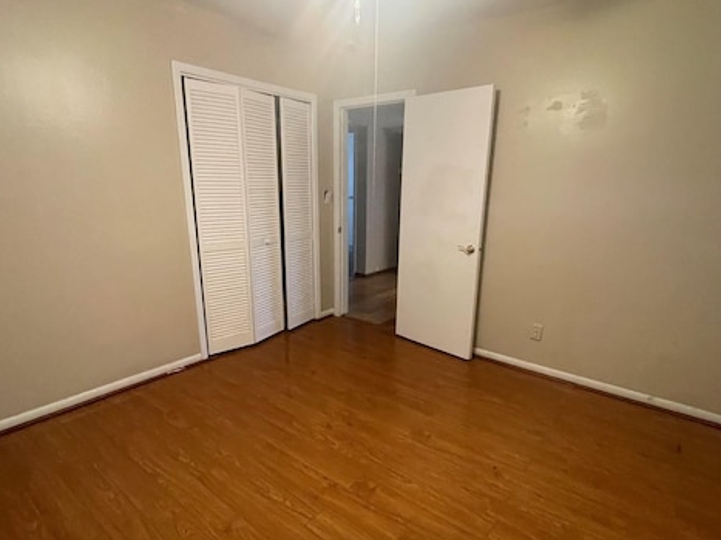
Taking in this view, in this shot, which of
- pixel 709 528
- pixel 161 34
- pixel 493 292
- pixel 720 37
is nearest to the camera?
pixel 709 528

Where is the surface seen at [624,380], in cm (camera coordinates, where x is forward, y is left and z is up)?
(232, -168, -71)

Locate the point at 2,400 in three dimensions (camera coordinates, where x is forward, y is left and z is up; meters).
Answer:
(2.00, 1.84, -0.68)

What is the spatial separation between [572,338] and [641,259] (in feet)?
2.11

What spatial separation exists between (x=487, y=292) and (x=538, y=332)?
17.7 inches

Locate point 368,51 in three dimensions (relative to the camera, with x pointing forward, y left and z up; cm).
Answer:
(315, -8, 173)

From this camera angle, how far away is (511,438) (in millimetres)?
1939

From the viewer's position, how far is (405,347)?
308 cm

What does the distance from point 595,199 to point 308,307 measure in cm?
244

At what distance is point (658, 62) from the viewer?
2052 mm

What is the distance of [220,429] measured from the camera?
202cm

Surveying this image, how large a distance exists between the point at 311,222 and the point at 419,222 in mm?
1002

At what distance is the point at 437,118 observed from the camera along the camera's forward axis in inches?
109

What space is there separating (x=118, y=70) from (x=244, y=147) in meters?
0.81

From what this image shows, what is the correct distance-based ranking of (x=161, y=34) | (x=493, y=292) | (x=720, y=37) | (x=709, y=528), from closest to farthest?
(x=709, y=528), (x=720, y=37), (x=161, y=34), (x=493, y=292)

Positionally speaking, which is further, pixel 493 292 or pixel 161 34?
pixel 493 292

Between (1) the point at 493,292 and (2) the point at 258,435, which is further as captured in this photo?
(1) the point at 493,292

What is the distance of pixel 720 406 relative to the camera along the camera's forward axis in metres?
2.03

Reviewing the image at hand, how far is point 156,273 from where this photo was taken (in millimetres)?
2511

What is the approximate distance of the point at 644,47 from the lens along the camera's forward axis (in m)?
2.08

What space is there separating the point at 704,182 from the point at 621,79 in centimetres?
73

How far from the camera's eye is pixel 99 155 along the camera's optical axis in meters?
2.19
